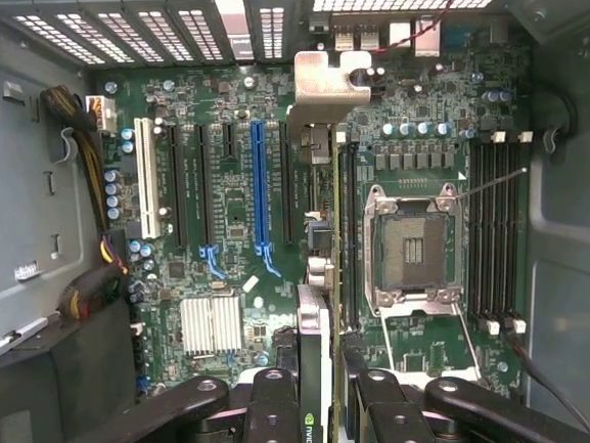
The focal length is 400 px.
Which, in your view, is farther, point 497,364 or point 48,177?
point 497,364

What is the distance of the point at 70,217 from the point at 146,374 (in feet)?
0.44

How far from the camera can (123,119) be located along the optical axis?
0.952ft

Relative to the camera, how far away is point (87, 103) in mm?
266

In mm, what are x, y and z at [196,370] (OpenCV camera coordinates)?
(-76, 116, 311)

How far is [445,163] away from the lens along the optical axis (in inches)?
11.66

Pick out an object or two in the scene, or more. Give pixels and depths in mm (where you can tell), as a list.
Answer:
- gpu (315, 326)
- empty CPU socket (414, 244): 307 mm

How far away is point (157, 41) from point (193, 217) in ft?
0.40

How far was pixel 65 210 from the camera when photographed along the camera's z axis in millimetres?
255

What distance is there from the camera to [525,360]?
0.930 ft

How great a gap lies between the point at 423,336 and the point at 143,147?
0.835 ft

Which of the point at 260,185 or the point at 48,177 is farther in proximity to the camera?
the point at 260,185

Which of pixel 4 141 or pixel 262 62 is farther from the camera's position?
pixel 262 62

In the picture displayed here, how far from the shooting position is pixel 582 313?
260 millimetres

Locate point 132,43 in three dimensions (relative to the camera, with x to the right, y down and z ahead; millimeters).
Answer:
(-97, -106, 239)

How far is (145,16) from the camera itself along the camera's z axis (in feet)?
0.66

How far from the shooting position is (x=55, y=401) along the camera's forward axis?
19.2cm

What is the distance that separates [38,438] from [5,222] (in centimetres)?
10.5
